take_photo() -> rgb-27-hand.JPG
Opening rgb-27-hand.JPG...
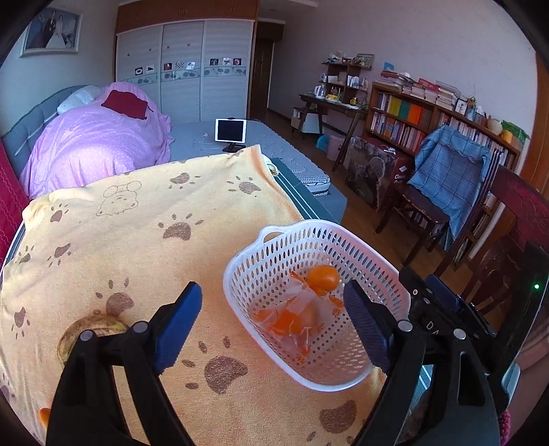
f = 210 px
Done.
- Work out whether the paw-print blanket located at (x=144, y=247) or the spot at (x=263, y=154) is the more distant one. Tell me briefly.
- Farther: the spot at (x=263, y=154)
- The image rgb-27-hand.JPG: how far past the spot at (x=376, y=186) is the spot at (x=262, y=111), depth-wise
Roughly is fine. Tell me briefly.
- by 10 ft
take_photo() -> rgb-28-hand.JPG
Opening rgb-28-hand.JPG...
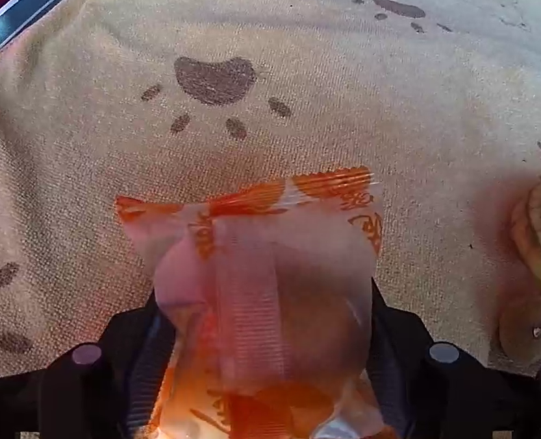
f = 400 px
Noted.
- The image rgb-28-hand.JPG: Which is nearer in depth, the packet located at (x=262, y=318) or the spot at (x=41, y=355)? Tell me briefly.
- Should be the packet located at (x=262, y=318).
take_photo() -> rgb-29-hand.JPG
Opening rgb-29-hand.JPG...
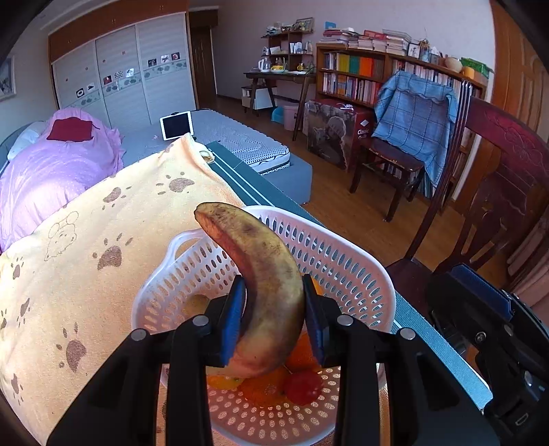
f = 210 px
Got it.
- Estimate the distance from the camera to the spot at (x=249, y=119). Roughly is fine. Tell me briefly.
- Estimated at 9 ft.
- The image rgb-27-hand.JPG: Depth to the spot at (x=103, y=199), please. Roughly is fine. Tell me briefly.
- Looks like 1 ft.
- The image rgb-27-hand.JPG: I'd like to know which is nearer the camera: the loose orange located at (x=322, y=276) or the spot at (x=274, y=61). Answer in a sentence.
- The loose orange located at (x=322, y=276) sits closer.
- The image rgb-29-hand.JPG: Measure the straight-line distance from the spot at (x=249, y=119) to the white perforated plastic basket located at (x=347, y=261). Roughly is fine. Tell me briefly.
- Around 10 ft.
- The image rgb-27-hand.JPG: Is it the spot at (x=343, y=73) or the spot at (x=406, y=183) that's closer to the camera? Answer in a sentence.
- That would be the spot at (x=406, y=183).
